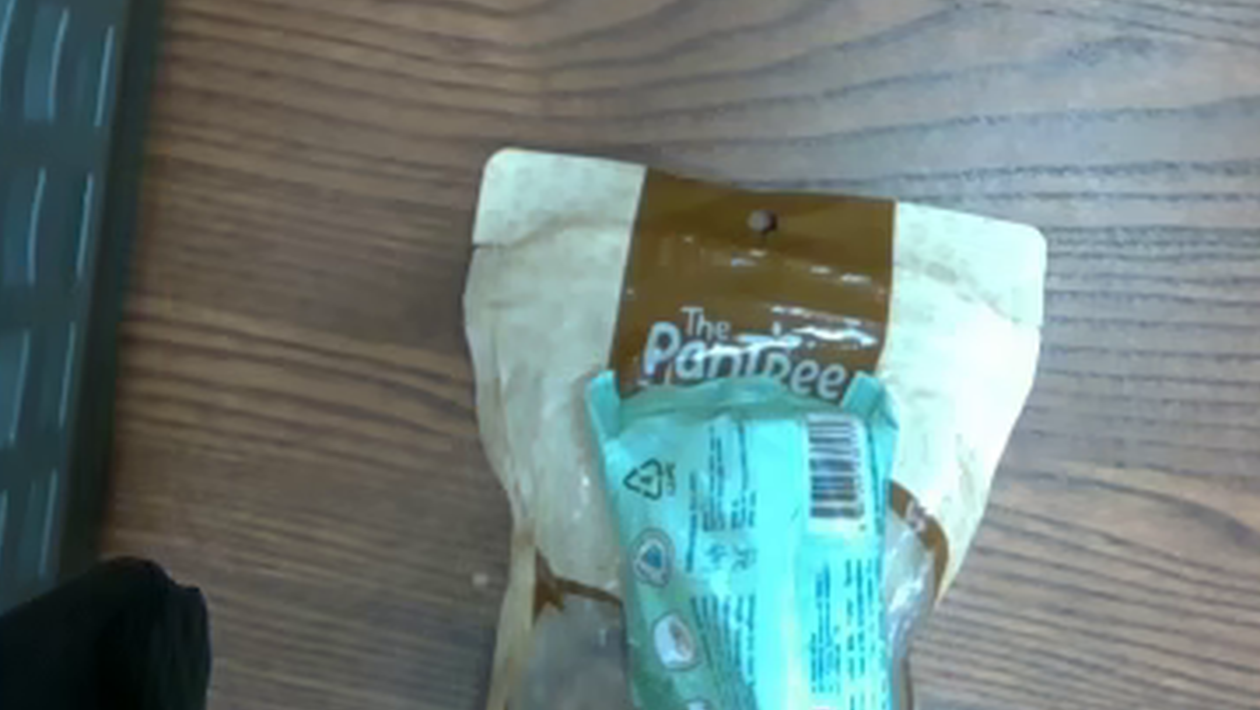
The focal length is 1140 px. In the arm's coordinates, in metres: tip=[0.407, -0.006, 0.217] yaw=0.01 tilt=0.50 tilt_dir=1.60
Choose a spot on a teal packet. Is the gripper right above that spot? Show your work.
Teal packet: pixel (743, 463)
Spot straight below the gripper: (735, 396)
Error right in the image ~ 0.002 m
Error up in the image ~ -0.014 m
Image right, in the arm's axes = (cos(yaw), sin(yaw)) = (cos(0.01), sin(0.01)) = (1.000, 0.010)
Image up, in the arm's axes = (-sin(yaw), cos(yaw)) = (-0.010, 1.000)
Move = error right * image right + error up * image up = 0.002 * (1.000, 0.010) + (-0.014) * (-0.010, 1.000) = (0.002, -0.014) m
Goal = tip + move = (0.407, -0.006) + (0.002, -0.014) = (0.409, -0.020) m
Length of the move = sqrt(0.002**2 + (-0.014)**2) = 0.014 m
Lined up (within 0.02 m)? 0.014 < 0.02, so yes
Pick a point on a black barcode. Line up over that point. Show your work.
Black barcode: pixel (838, 431)
Spot straight below the gripper: (735, 396)
Error right in the image ~ 0.025 m
Error up in the image ~ -0.008 m
Image right, in the arm's axes = (cos(yaw), sin(yaw)) = (cos(0.01), sin(0.01)) = (1.000, 0.010)
Image up, in the arm's axes = (-sin(yaw), cos(yaw)) = (-0.010, 1.000)
Move = error right * image right + error up * image up = 0.025 * (1.000, 0.010) + (-0.008) * (-0.010, 1.000) = (0.025, -0.008) m
Goal = tip + move = (0.407, -0.006) + (0.025, -0.008) = (0.432, -0.014) m
Length of the move = sqrt(0.025**2 + (-0.008)**2) = 0.026 m
Lined up before moving (within 0.02 m)? 0.026 >= 0.02, so no
